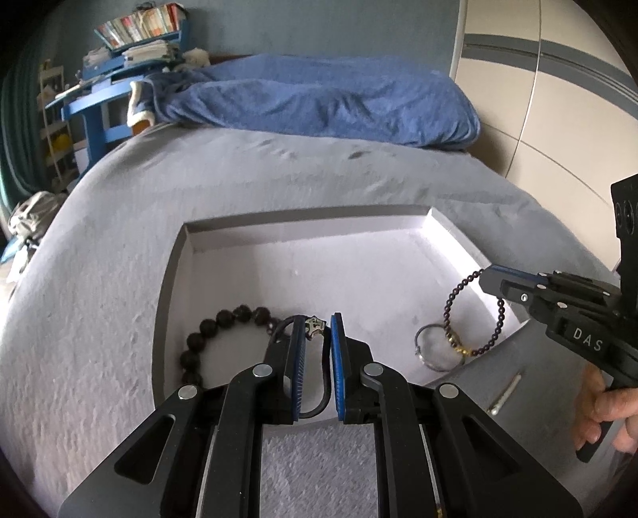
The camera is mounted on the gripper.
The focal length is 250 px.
[INFO] lens-to-small pin at [505, 393] distance (centimetres): 13.9
[INFO] the blue blanket at [319, 104] camera distance (centimetres): 72.3
[INFO] the bed at [119, 247] range from camera (centimetres): 22.1
[INFO] 3D distance between the small metal charm at [315, 328] and the bed at [119, 247] (centimetres): 26.2
